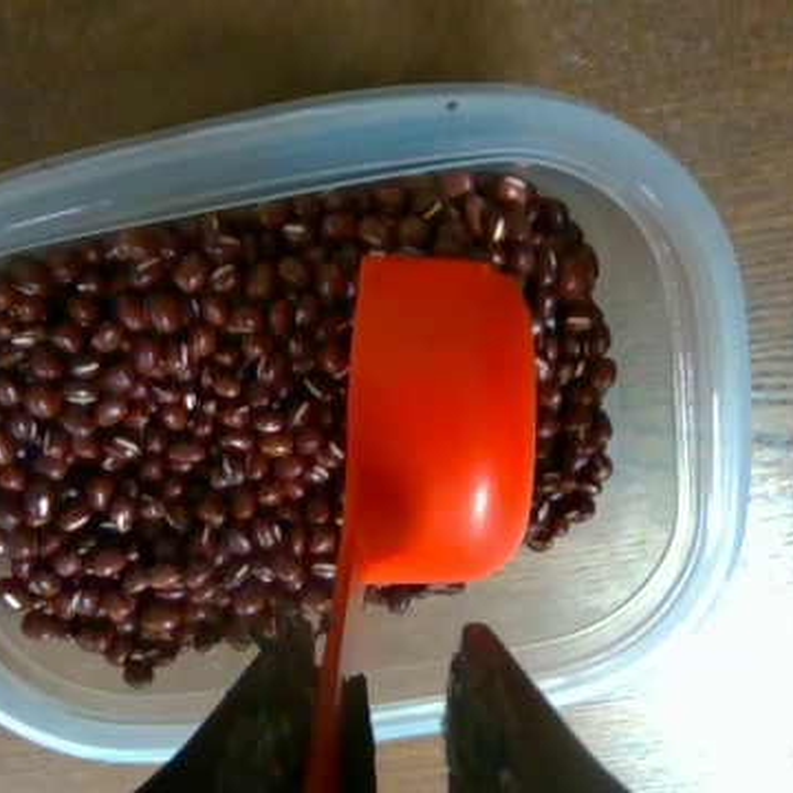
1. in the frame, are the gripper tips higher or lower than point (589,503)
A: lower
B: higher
A
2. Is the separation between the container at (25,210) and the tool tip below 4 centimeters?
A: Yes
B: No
B
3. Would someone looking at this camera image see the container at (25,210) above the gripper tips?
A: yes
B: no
A
